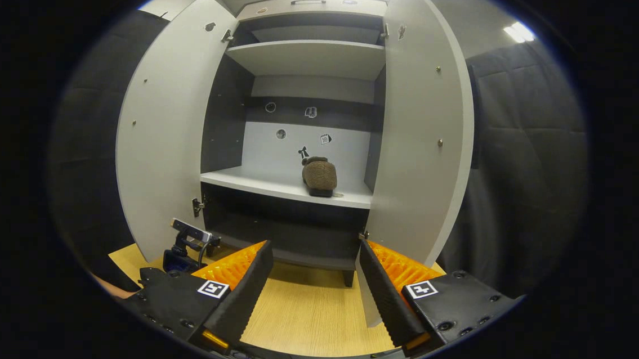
- the brown fuzzy shoe at 318,171 distance from viewpoint: 15.7 in
- the brown fuzzy shoe at 318,171 - width: 3.1 in
